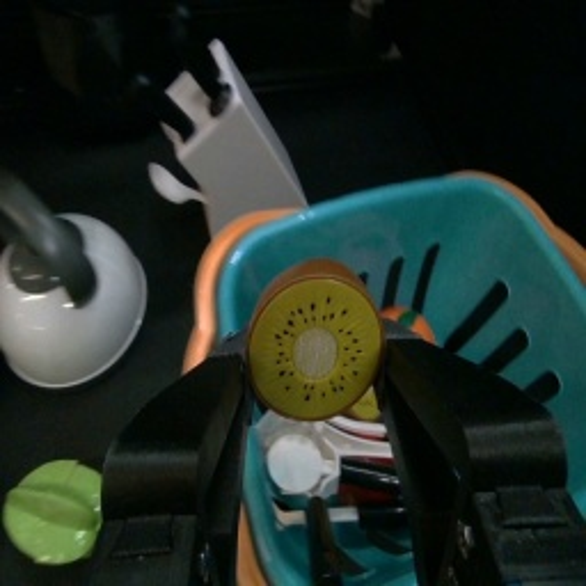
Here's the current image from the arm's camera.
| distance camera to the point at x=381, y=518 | 10 inches |
